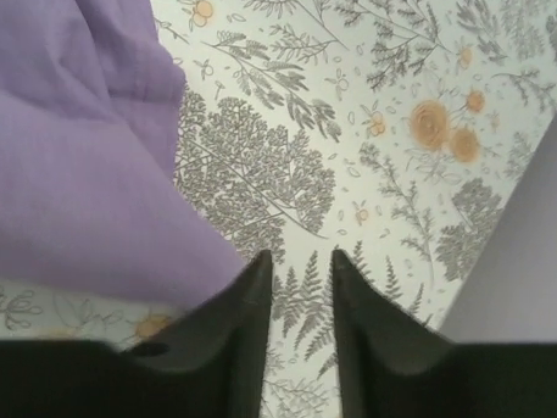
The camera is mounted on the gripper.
**So is the cloth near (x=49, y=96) left of the fingers, or right of them?**
left

**Looking down the gripper's axis, how far ahead of the tips is the cloth, in centimeters? Leave out the unit.**
10.1

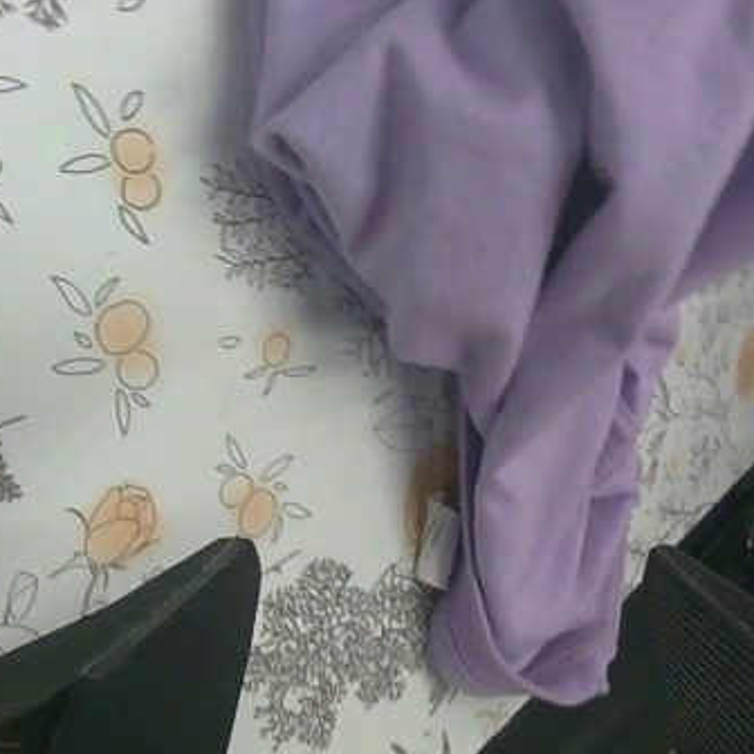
**So is the cloth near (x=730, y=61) left of the fingers, or right of them?**
right

**Looking down the gripper's axis, how far ahead of the tips is the small white tag, in centimeters? Leave out the unit.**
8.0

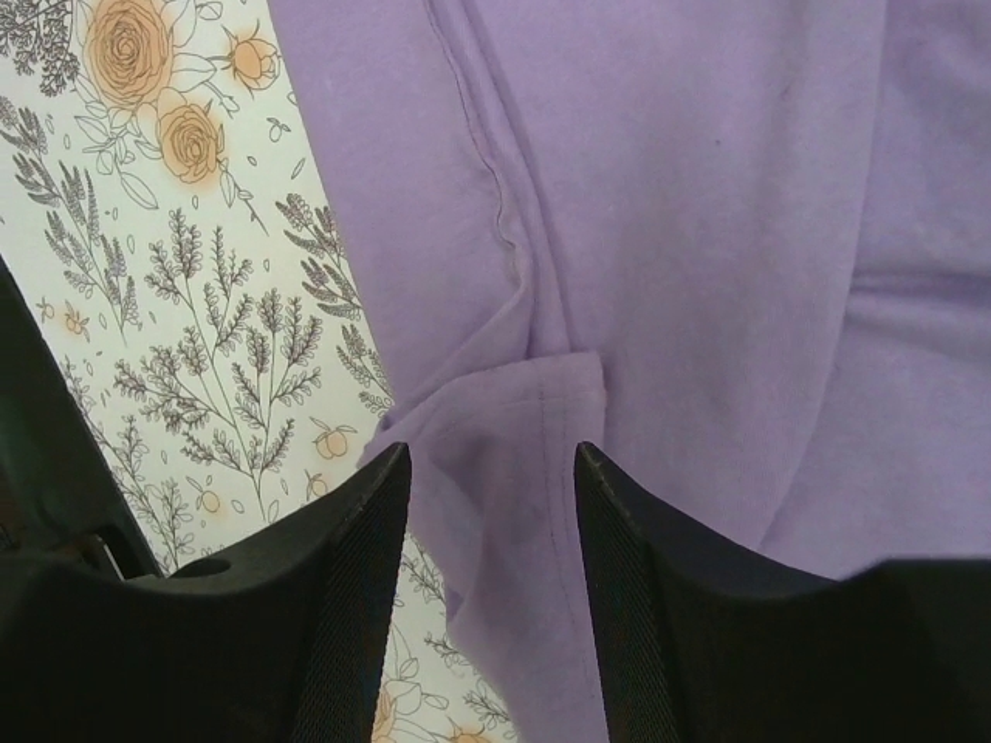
**So is the cloth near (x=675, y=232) left of the fingers, or right of them?**
right

**Looking down the gripper's axis, how far ahead of the tips is the cloth, in centimeters? Leave out the unit.**
5.7

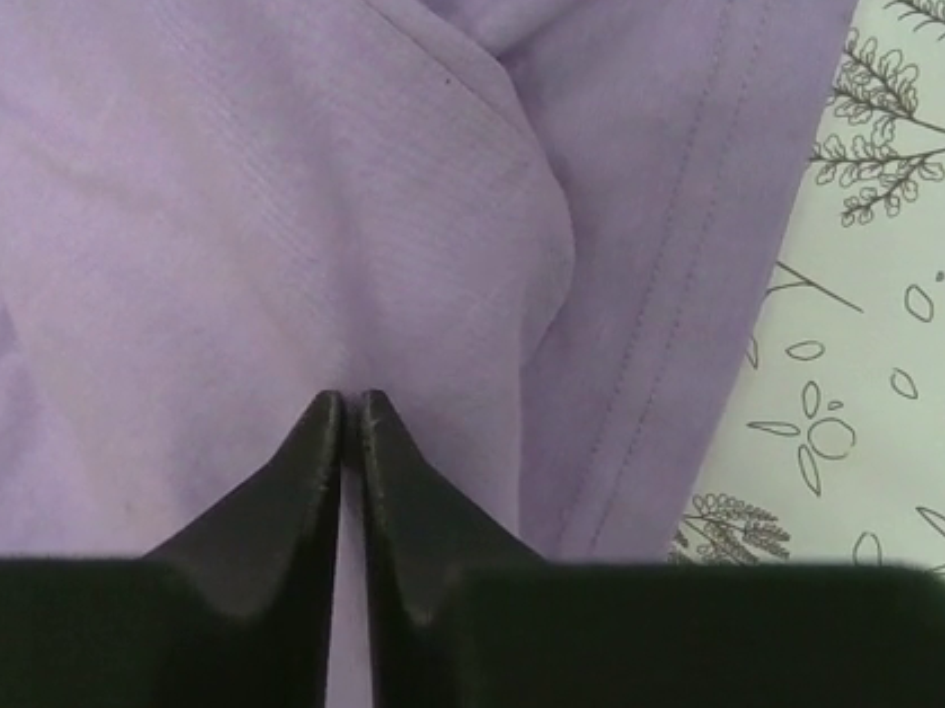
**So is the cloth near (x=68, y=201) left of the fingers, or right of them?**
left

**Looking down the gripper's axis, how far ahead of the tips is the cloth, in centimeters? Leave out the unit.**
4.5

